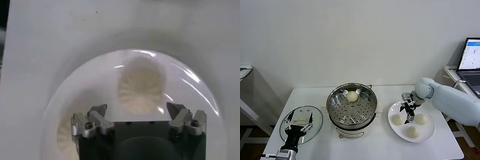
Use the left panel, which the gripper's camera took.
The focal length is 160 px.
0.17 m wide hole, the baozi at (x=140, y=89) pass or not yes
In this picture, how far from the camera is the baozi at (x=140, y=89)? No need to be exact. It's 29 cm away.
